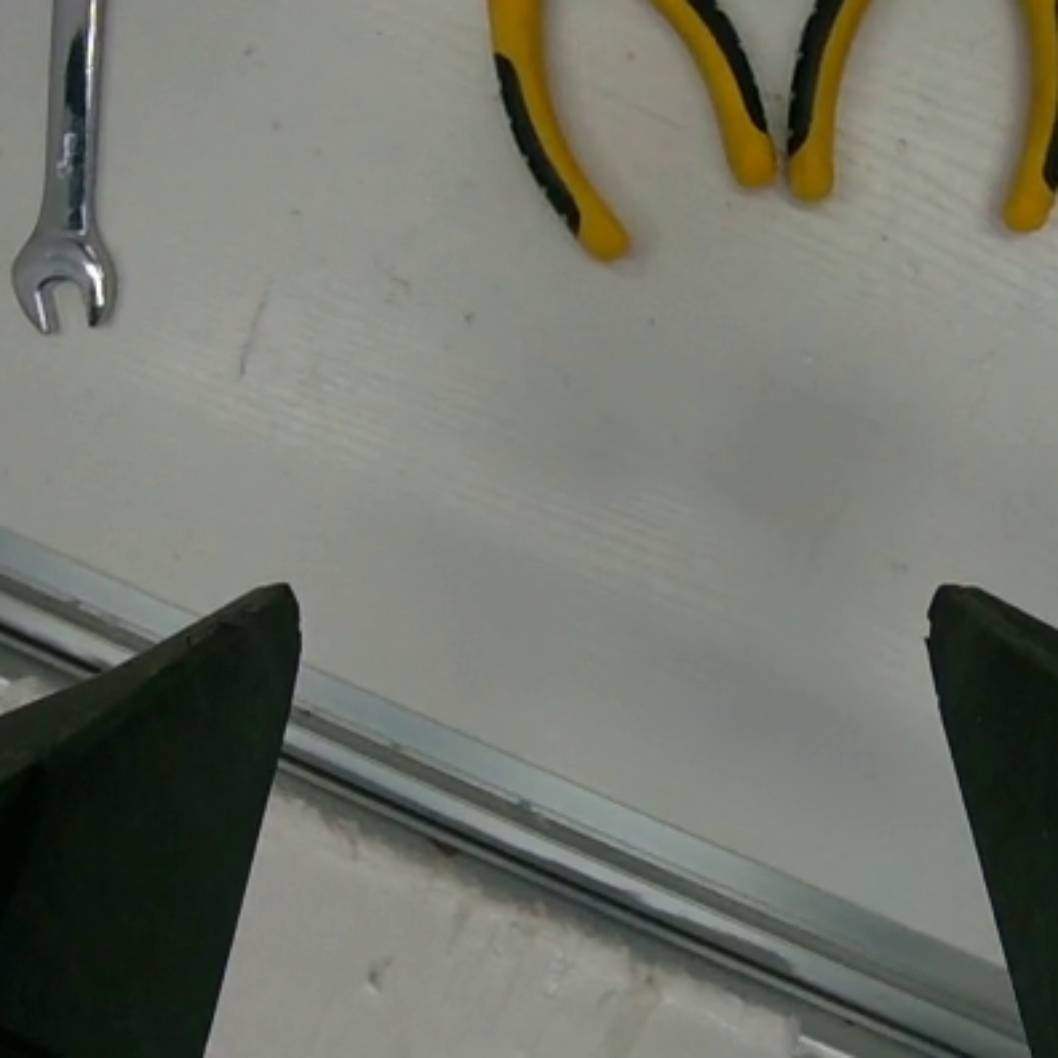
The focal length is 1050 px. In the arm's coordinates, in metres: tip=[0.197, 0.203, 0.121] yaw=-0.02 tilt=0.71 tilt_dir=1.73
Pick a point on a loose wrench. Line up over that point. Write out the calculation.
Loose wrench: at (76, 60)
Where the gripper would land: (689, 463)
Error right in the image: about -0.170 m
Error up in the image: about 0.111 m
Image right, in the arm's axes = (cos(yaw), sin(yaw)) = (cos(-0.02), sin(-0.02)) = (1.000, -0.020)
Image up, in the arm's axes = (-sin(yaw), cos(yaw)) = (0.020, 1.000)
Move = error right * image right + error up * image up = -0.170 * (1.000, -0.020) + 0.111 * (0.020, 1.000) = (-0.168, 0.114) m
Goal = tip + move = (0.197, 0.203) + (-0.168, 0.114) = (0.029, 0.317) m
Length of the move = sqrt((-0.168)^2 + 0.114^2) = 0.203 m
Lined up already (within 0.02 m)? 0.203 >= 0.02, so no
